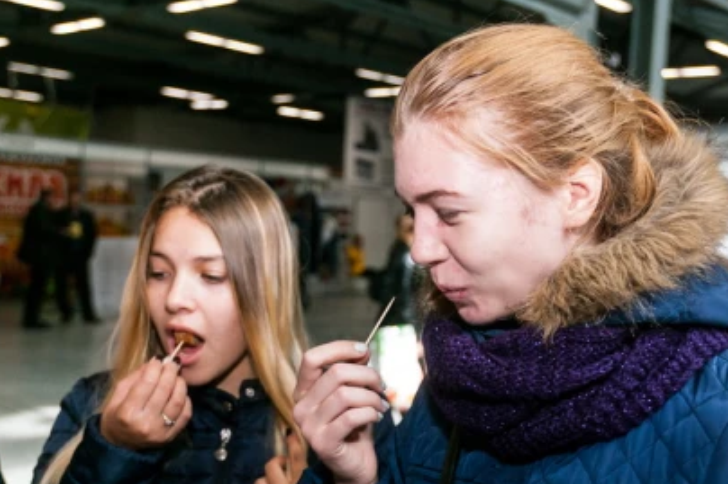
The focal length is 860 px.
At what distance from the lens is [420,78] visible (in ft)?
3.50

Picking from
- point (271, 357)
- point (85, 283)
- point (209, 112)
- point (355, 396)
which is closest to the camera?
point (355, 396)

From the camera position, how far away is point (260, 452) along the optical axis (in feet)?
5.49

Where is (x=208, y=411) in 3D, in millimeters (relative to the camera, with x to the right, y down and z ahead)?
(-308, 337, 1717)

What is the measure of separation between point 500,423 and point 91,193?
1514 centimetres

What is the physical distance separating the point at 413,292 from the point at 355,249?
1567cm

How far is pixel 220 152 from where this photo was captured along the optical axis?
83.6 feet

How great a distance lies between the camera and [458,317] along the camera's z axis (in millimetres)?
1179

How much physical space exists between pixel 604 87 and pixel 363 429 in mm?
573

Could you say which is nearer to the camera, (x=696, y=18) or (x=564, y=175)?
(x=564, y=175)

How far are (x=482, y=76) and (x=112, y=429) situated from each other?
87cm

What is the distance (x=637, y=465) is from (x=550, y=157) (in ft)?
1.21

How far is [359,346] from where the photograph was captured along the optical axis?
122cm

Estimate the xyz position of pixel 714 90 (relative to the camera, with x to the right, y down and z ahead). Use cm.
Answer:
(738, -319, 1776)

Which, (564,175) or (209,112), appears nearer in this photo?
(564,175)

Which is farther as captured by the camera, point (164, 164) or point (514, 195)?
point (164, 164)

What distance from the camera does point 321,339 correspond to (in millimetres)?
11975

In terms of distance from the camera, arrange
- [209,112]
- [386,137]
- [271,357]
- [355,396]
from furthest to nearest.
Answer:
[209,112]
[386,137]
[271,357]
[355,396]

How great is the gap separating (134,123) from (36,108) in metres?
6.32

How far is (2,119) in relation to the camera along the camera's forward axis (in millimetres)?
17061

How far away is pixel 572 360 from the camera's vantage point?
986 millimetres

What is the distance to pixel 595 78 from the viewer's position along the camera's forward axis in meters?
1.05

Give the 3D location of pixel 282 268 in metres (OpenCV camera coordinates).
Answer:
(-0.17, 0.06, 1.82)
